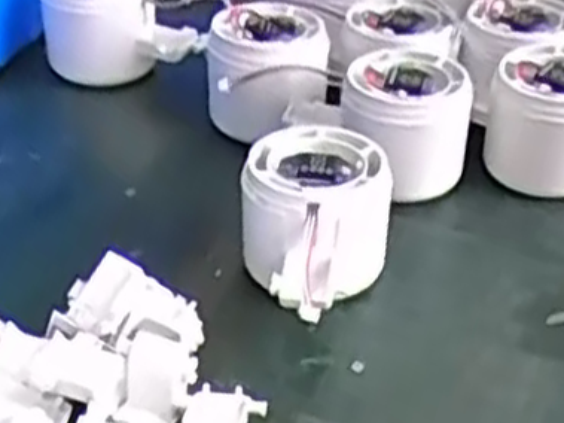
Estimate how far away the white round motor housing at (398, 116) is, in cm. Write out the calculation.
Endpoints: (406, 48), (406, 203)
Physical span ≈ 7.1 cm
Apparent span = 203 - 48 = 155 px
Focal length ≈ 1060 px
Depth = focal length · physical span / apparent span = 1060 · 7.1 / 155 = 48.6 cm
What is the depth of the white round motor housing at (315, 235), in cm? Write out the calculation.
Endpoints: (314, 124), (313, 323)
Physical span ≈ 7.8 cm
Apparent span = √((314 - 313)² + (323 - 124)²) = 199 px
Depth = focal length · physical span / apparent span = 1060 · 7.8 / 199 = 41.5 cm
